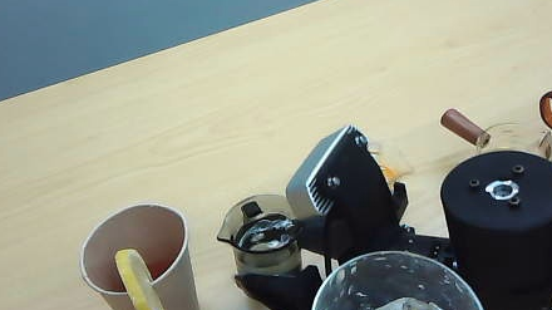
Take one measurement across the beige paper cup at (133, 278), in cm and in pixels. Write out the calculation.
Physical size ≈ 6.7 cm
Opposite edges: (89, 285), (191, 270)
Size in pixels = √((191 - 89)² + (285 - 270)²) = 103 px
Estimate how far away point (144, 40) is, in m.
1.892
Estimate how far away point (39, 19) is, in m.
1.696
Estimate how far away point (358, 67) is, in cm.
68.1
